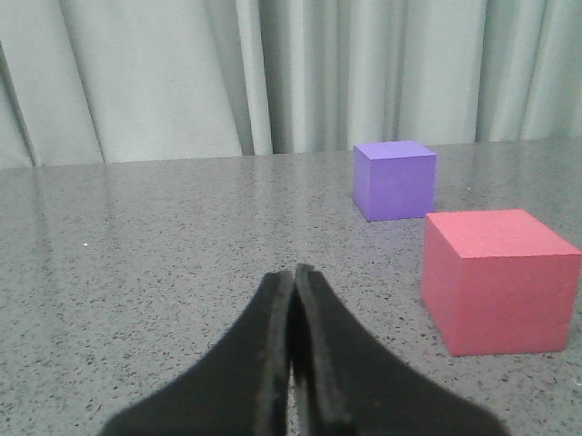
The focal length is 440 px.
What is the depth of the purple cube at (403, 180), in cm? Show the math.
Actual size ≈ 8.0 cm
Edges: (353, 180), (435, 180)
Size in the image = 435 − 353 = 82 px
Depth = focal length × actual size ÷ size in the image = 440 × 8.0 ÷ 82 = 42.9 cm
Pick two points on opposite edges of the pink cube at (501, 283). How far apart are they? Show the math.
Actual size ≈ 8.0 cm
Edges: (499, 211), (504, 352)
Size in the image = √((504 − 499)² + (352 − 211)²) = 141 px
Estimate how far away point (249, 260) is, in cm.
34.9
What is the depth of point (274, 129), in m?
0.67
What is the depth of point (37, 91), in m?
0.60
